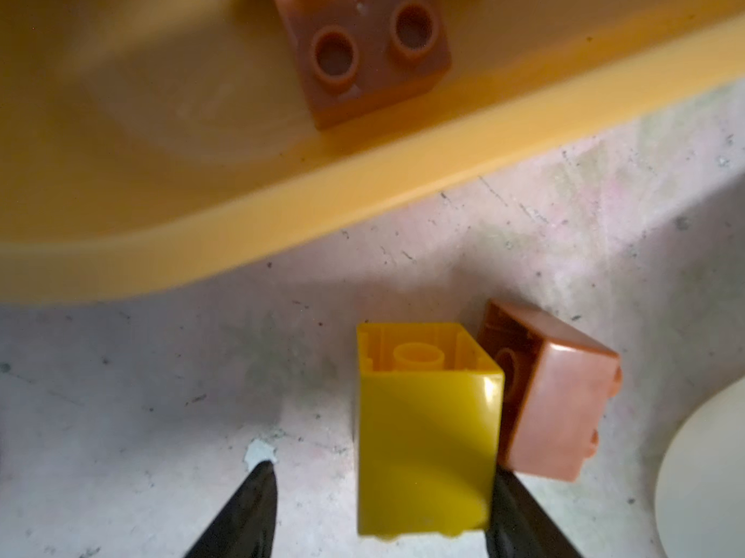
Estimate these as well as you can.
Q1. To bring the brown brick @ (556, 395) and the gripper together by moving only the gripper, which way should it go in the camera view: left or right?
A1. right

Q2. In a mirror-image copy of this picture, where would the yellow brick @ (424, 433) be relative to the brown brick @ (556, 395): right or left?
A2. right

